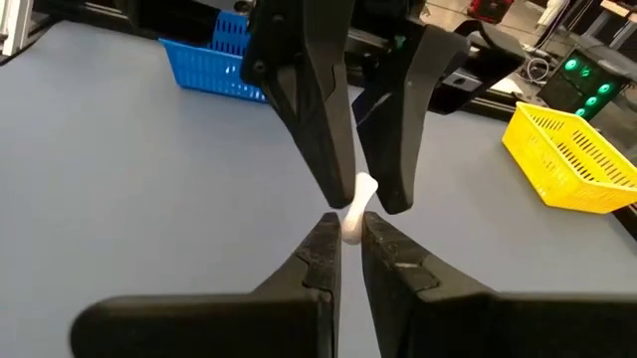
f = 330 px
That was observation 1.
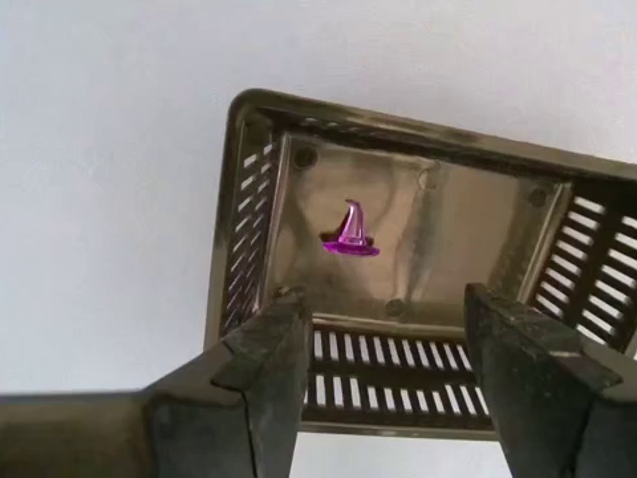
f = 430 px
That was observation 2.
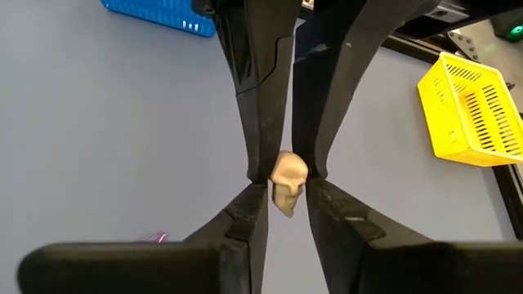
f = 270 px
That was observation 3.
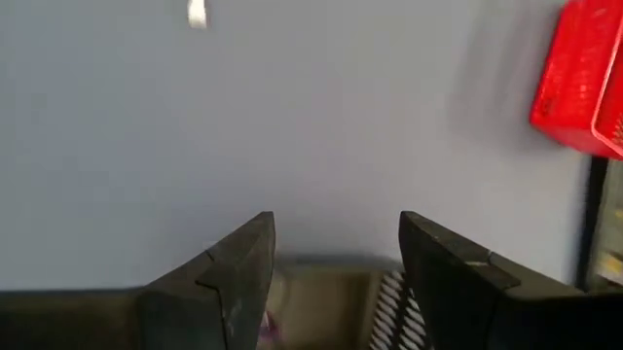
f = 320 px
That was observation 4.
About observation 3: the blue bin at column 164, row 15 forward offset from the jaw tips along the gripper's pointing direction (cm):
24
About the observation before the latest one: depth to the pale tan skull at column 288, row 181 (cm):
10
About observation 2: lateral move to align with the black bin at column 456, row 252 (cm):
right 4
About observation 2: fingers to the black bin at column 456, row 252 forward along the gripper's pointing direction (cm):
8
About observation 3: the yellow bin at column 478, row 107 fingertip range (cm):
45
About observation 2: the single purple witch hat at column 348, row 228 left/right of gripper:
left
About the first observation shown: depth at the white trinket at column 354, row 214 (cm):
11
